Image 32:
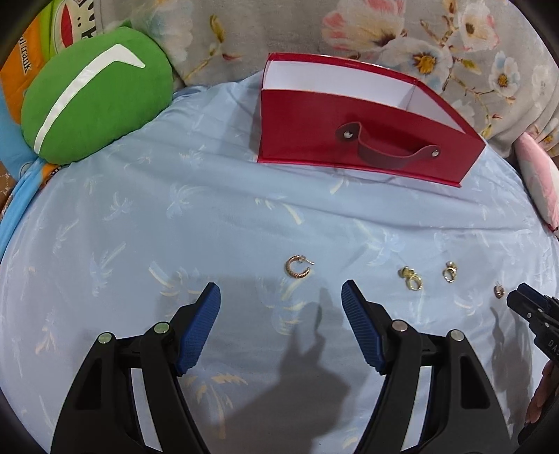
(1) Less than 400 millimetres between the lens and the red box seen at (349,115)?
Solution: yes
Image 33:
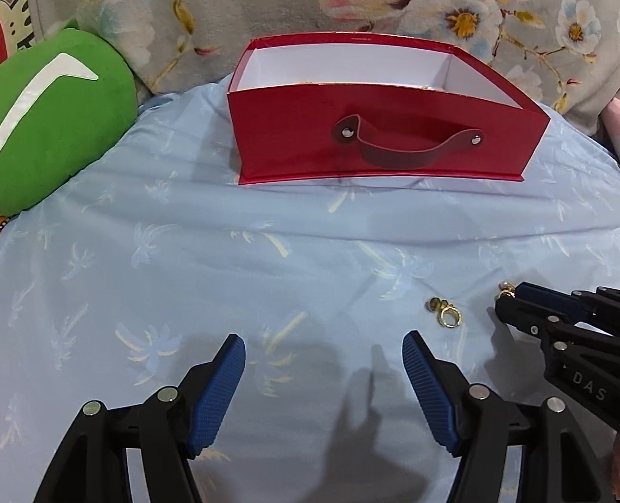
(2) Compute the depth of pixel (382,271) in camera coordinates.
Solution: 180 millimetres
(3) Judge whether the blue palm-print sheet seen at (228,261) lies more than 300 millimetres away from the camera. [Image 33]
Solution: no
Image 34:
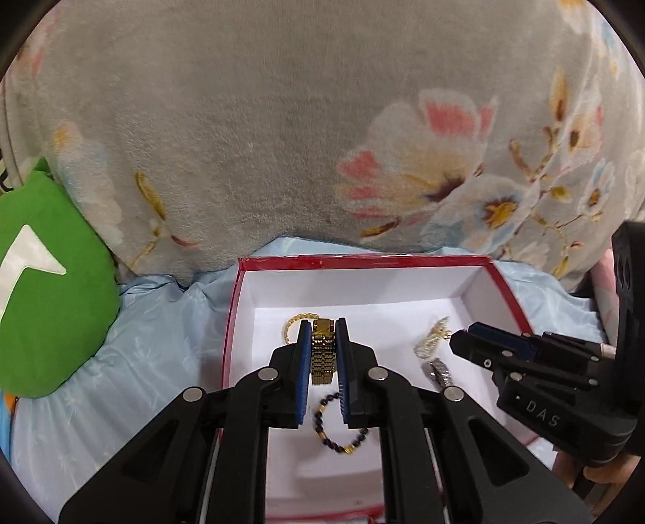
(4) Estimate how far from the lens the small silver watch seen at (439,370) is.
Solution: 251 millimetres
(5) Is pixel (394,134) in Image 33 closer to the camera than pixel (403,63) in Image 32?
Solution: yes
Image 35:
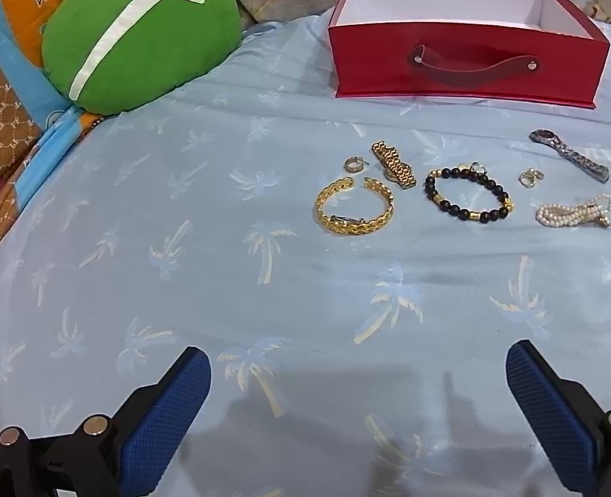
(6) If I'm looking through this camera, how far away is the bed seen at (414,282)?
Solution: 223 millimetres
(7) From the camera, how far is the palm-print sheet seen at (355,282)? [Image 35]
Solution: 232 millimetres
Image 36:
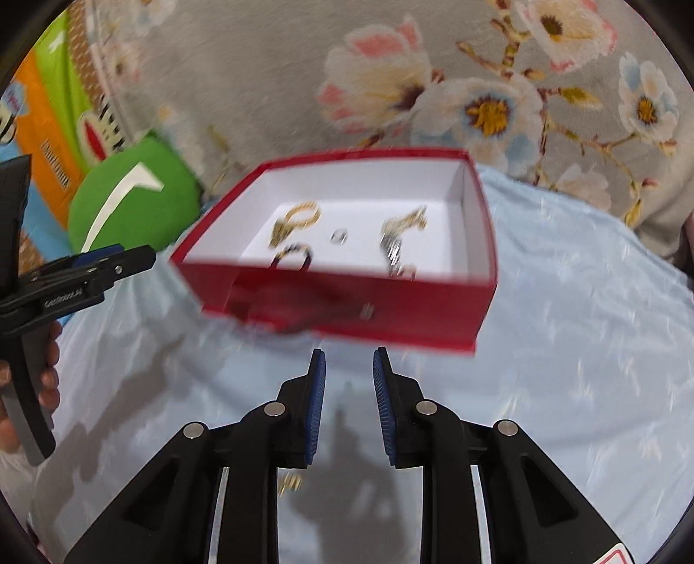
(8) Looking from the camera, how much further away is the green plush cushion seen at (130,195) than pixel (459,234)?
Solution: 78 millimetres
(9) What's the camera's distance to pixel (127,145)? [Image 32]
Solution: 272 millimetres
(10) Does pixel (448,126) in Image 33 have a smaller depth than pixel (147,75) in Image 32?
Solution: yes
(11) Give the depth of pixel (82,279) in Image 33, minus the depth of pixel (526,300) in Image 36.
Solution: -76 millimetres
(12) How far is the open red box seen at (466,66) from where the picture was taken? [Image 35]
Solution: 331 millimetres
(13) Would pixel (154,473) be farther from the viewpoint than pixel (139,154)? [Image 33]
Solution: no
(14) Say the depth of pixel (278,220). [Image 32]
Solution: 180 millimetres
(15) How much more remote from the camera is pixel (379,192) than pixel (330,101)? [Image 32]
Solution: 36 millimetres
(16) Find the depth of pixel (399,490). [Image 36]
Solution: 151 millimetres
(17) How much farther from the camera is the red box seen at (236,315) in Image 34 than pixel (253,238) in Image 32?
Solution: 50 millimetres
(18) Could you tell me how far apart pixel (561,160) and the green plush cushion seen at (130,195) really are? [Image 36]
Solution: 815 millimetres
